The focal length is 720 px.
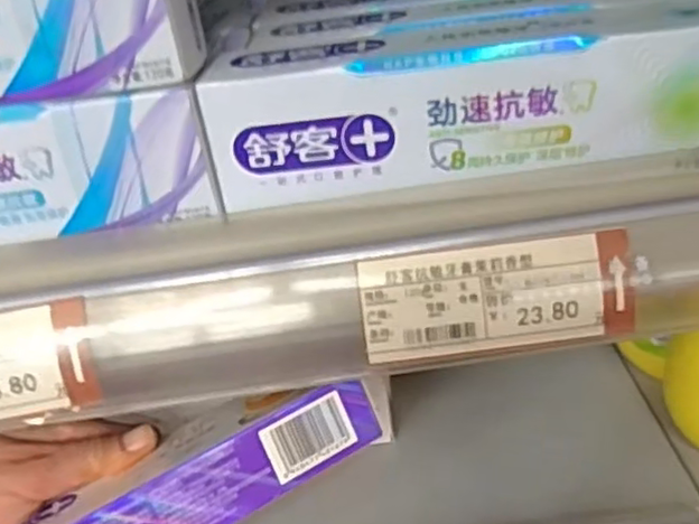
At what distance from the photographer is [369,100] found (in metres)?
0.243

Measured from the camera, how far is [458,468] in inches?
16.48

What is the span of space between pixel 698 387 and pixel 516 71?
0.214 m

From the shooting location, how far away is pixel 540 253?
0.804ft

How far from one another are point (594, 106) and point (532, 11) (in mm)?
49

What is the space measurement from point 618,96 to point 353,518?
0.873ft

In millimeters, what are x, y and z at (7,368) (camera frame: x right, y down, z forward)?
(-116, 36, 253)

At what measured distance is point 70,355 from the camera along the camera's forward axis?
251mm

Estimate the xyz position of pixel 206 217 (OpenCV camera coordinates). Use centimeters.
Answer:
(-5.2, -1.6, 26.7)

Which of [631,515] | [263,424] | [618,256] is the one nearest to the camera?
[618,256]

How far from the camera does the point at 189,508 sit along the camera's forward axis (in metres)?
0.318

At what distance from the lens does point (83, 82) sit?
24.2 centimetres

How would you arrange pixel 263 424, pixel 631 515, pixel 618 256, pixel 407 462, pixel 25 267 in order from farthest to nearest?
pixel 407 462, pixel 631 515, pixel 263 424, pixel 25 267, pixel 618 256

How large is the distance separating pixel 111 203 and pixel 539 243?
0.152 m

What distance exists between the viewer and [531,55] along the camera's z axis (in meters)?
0.233

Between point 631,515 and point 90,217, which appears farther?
point 631,515

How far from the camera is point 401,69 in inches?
9.33

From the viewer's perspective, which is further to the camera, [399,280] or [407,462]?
[407,462]

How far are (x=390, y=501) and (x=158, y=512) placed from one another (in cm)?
13.9

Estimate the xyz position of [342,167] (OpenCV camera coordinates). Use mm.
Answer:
(-2, -34, 256)

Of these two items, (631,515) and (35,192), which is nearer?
(35,192)

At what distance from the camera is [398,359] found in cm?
25.2

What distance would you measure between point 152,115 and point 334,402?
0.517 ft
